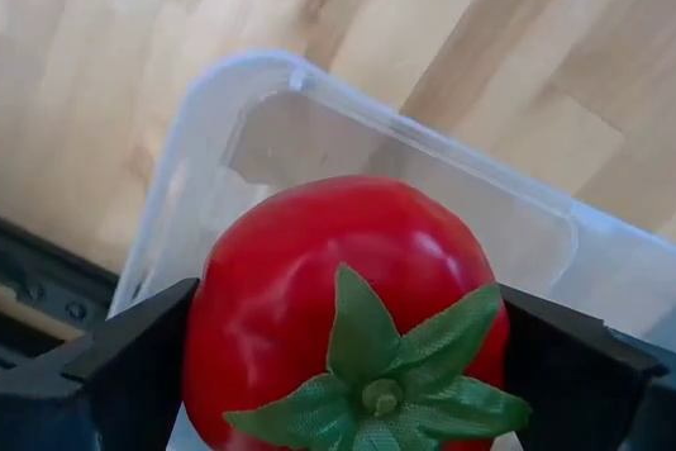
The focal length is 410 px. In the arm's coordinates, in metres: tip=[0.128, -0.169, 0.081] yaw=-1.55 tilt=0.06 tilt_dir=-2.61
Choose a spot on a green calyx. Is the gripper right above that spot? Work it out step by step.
Green calyx: at (393, 400)
Spot straight below the gripper: (328, 298)
Error right in the image ≈ 0.005 m
Error up in the image ≈ 0.009 m (measured in the arm's xy plane; from this camera angle, the point appears below the landing spot)
Image right, in the arm's axes = (cos(yaw), sin(yaw)) = (cos(-1.55), sin(-1.55)) = (0.021, -1.000)
Image up, in the arm's axes = (-sin(yaw), cos(yaw)) = (1.000, 0.021)
Move = error right × image right + error up × image up = 0.005 × (0.021, -1.000) + 0.009 × (1.000, 0.021) = (0.009, -0.005) m
Goal = tip + move = (0.128, -0.169) + (0.009, -0.005) = (0.137, -0.174) m
Distance to move = √(0.009² + (-0.005)²) = 0.010 m
Lined up (within 0.02 m)? 0.010 < 0.02, so yes
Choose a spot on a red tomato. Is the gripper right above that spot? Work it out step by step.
Red tomato: at (356, 221)
Spot straight below the gripper: (328, 298)
Error right in the image ≈ 0.002 m
Error up in the image ≈ 0.032 m
Image right, in the arm's axes = (cos(yaw), sin(yaw)) = (cos(-1.55), sin(-1.55)) = (0.021, -1.000)
Image up, in the arm's axes = (-sin(yaw), cos(yaw)) = (1.000, 0.021)
Move = error right × image right + error up × image up = 0.002 × (0.021, -1.000) + 0.032 × (1.000, 0.021) = (0.032, -0.001) m
Goal = tip + move = (0.128, -0.169) + (0.032, -0.001) = (0.160, -0.170) m
Distance to move = √(0.032² + (-0.001)²) = 0.032 m
Lined up (within 0.02 m)? 0.032 ≥ 0.02, so no
